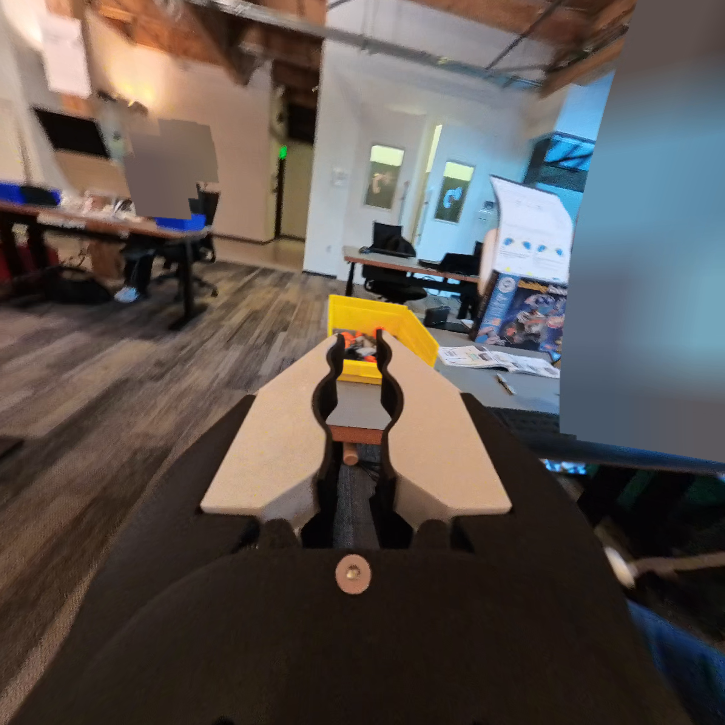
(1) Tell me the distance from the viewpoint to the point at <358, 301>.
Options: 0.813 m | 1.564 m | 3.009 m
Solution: 0.813 m
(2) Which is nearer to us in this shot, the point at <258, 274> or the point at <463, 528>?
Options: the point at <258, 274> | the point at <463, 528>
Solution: the point at <463, 528>
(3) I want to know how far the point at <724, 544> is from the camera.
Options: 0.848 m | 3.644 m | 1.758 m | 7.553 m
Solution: 0.848 m
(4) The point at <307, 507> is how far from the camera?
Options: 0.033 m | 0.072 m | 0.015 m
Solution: 0.072 m
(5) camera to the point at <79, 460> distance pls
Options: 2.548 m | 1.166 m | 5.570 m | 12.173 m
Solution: 1.166 m
